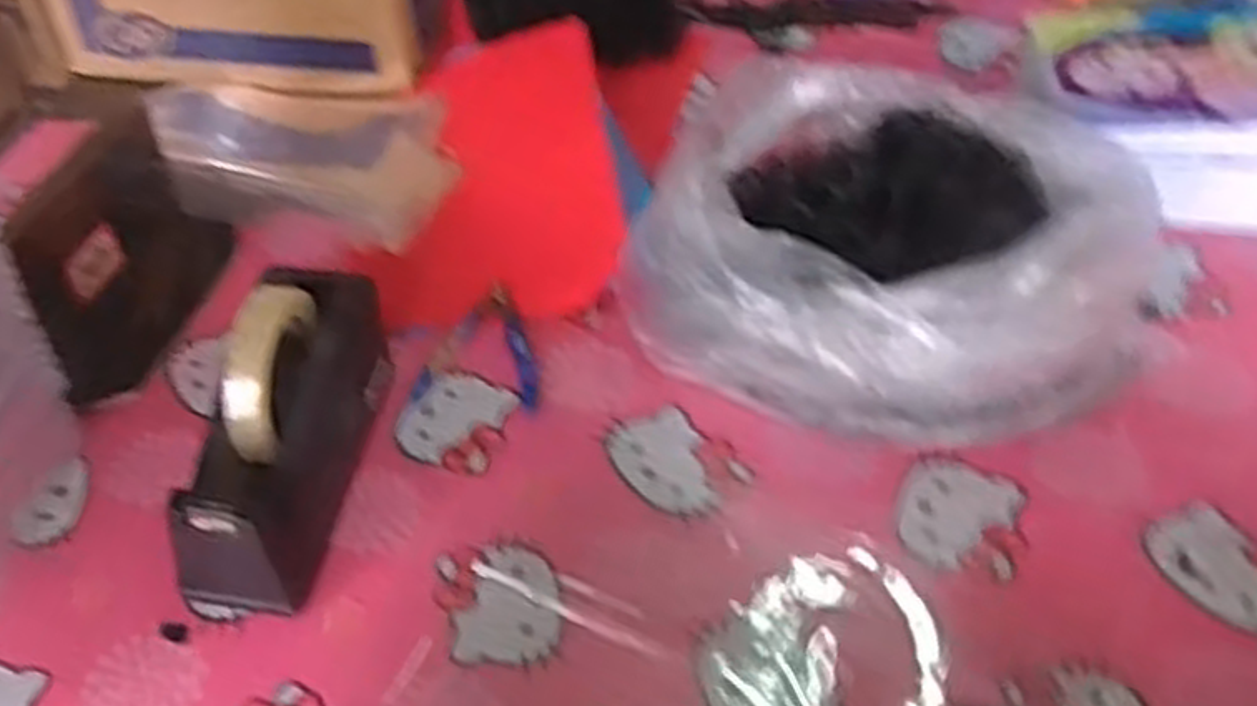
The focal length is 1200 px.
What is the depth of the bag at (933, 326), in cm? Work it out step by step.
Endpoints: (626, 250), (1160, 250)
True size ≈ 34.3 cm
Size in the image = 1160 − 626 = 534 px
Distance = focal length × true size ÷ size in the image = 1200 × 34.3 ÷ 534 = 77.1 cm
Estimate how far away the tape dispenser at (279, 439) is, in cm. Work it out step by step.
Endpoints: (340, 272), (221, 607)
True size ≈ 21.1 cm
Size in the image = √((340 − 221)² + (607 − 272)²) = 356 px
Distance = focal length × true size ÷ size in the image = 1200 × 21.1 ÷ 356 = 71.1 cm
